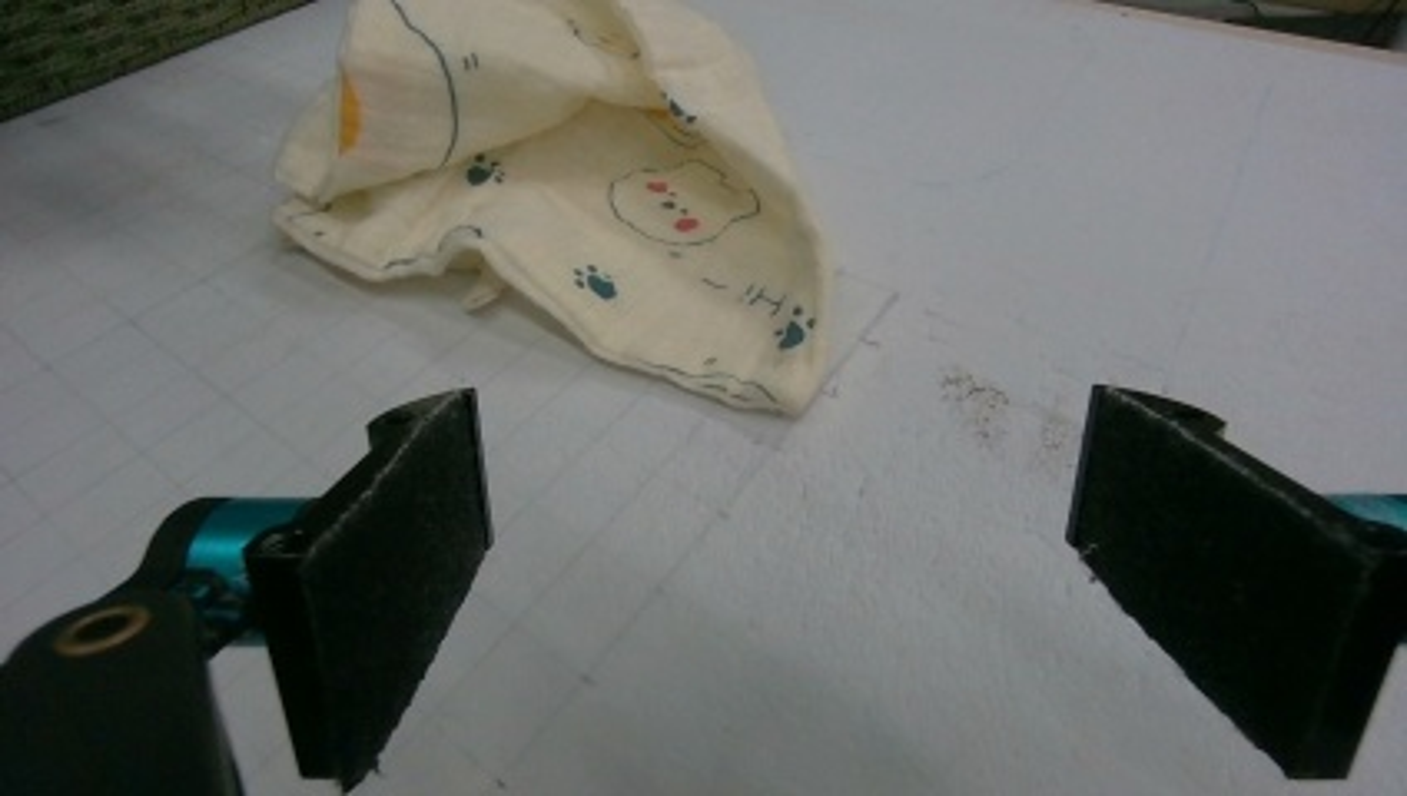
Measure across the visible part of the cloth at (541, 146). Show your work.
Real span ≈ 15.5 cm
Edge pixels: (339, 77), (822, 244)
Span in pixels = √((822 - 339)² + (244 - 77)²) = 511 px
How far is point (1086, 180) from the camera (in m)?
0.259
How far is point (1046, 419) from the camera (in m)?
0.185
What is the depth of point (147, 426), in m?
0.197
